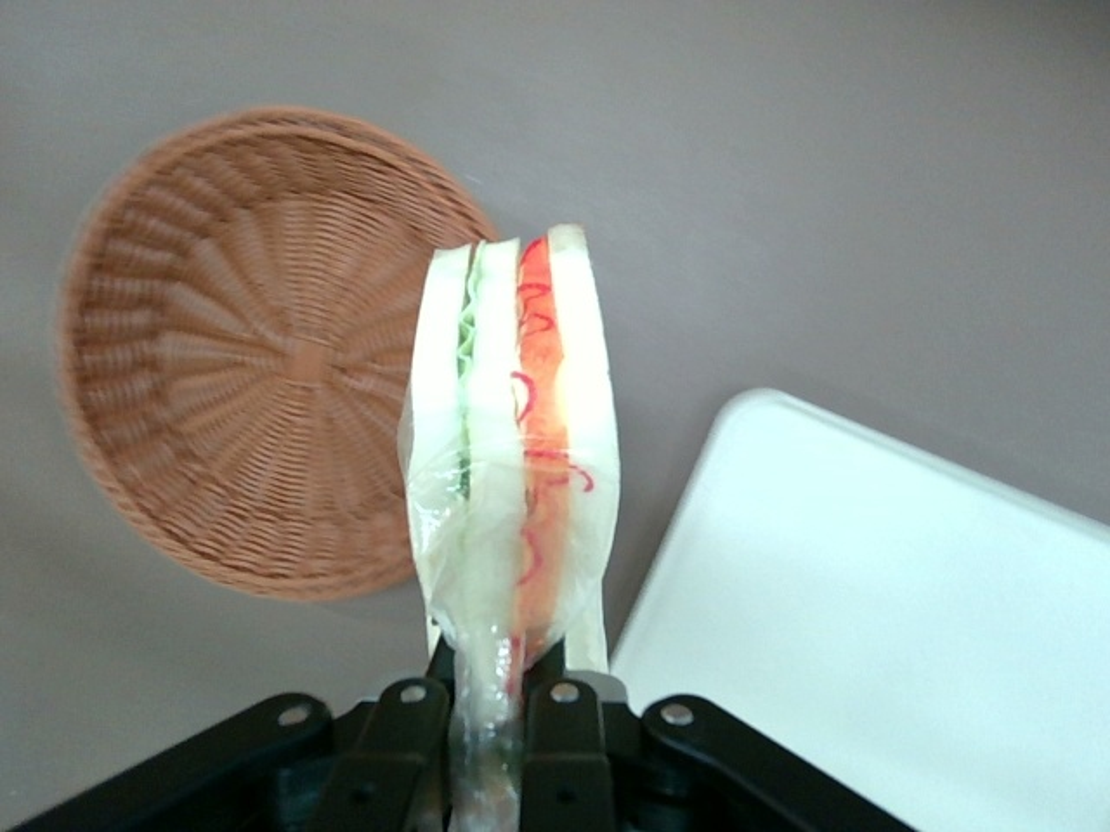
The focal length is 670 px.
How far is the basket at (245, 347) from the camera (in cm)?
40.4
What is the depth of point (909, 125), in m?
0.42
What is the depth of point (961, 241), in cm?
42.9
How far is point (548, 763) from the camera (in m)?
0.09
